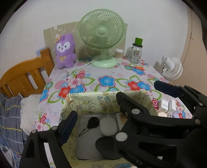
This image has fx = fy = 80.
I want to know how far the white rounded puck at pixel (108, 127) is from the camera. Report lengths in cm.
It's 18.7 cm away.
Camera-to-spot at pixel (171, 78) range (cm)?
Looks like 59.6 cm.
which one closer to camera, the yellow cartoon-print box at pixel (90, 104) or the spot at pixel (59, 104)?
The yellow cartoon-print box at pixel (90, 104) is closer to the camera.
Relative to the camera, is the spot at pixel (73, 89) farther off than the black car key at pixel (92, 123)? Yes or no?
yes
Please tell me the depth of the spot at pixel (128, 141) as seen from the camera. Report lengths in cm.
Its depth is about 4.3 cm.
Please verify whether the lens is less than 8 cm from the spot at pixel (159, 84). Yes or no?
no
the spot at pixel (140, 37) or the spot at pixel (138, 104) nearer to camera
Pretty sure it's the spot at pixel (138, 104).
Report the point-to-point distance between the white rounded puck at pixel (108, 127) and the black car key at pixel (92, 123). Report lengths in cm.
My estimate is 4.5 cm.
